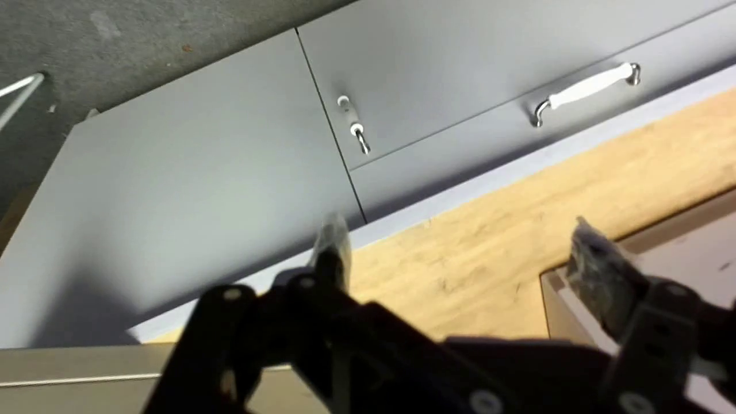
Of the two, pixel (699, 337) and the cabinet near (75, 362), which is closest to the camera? pixel (699, 337)
